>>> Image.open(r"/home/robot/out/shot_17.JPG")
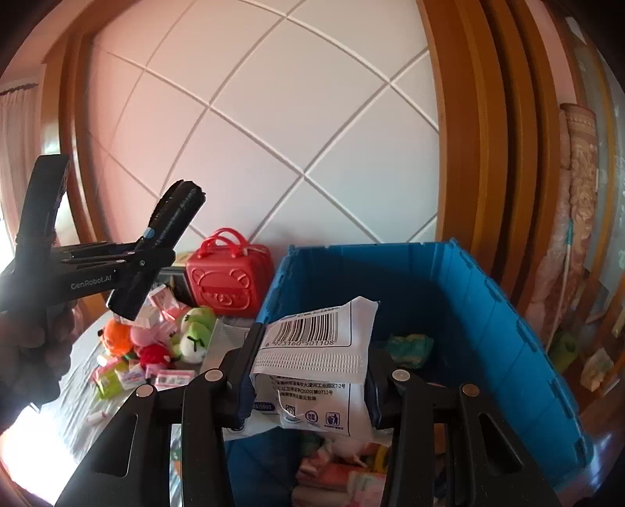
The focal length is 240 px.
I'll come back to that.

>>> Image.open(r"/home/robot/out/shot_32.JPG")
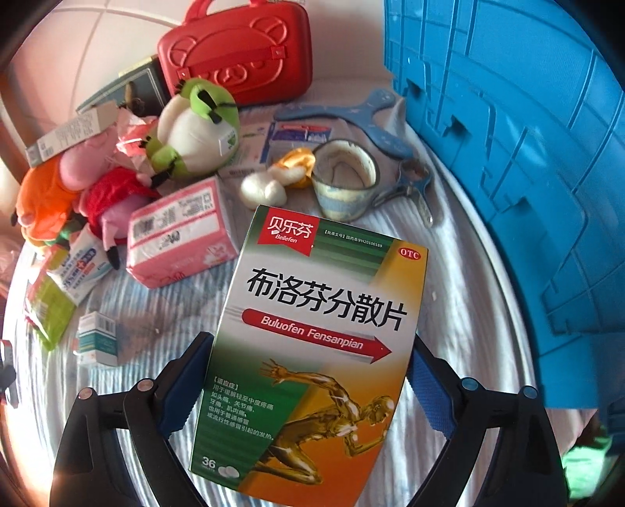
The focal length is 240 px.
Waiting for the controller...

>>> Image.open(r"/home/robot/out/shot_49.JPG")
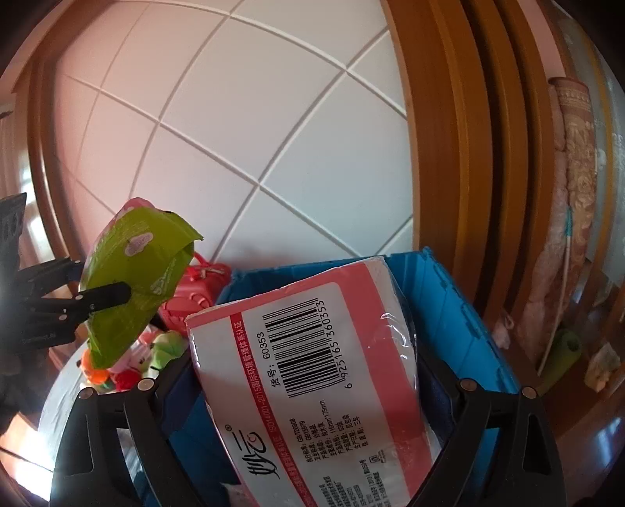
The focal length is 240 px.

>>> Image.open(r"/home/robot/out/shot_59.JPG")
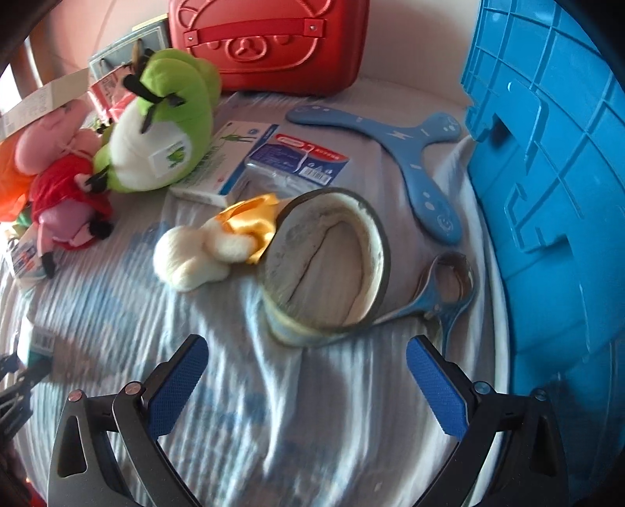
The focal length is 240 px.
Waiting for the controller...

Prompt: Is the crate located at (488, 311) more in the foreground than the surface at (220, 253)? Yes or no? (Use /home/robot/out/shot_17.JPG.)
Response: yes

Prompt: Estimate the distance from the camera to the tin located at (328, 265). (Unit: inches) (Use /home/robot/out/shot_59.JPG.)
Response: I'd say 6.4 inches.

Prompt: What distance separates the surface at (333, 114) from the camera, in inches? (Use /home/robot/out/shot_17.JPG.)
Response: 23.4 inches.

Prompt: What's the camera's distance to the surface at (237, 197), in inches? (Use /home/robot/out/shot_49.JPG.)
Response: The depth is 25.5 inches.

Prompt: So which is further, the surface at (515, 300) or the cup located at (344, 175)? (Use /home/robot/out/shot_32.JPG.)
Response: The cup located at (344, 175) lies farther out.

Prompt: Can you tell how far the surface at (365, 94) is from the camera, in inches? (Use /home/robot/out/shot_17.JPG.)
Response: The surface at (365, 94) sits about 21.8 inches away.

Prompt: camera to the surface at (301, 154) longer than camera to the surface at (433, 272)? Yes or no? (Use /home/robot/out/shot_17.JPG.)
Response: yes

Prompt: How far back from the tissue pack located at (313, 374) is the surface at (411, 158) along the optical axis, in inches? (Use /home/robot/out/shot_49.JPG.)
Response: The surface at (411, 158) sits 16.6 inches further back.

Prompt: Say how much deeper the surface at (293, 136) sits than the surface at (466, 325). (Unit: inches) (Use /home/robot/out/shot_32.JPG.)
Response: 4.0 inches behind.

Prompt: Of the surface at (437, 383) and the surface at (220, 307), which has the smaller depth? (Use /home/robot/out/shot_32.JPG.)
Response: That would be the surface at (437, 383).

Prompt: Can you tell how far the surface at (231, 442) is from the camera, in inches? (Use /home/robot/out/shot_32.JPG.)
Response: Maybe 3.2 inches.

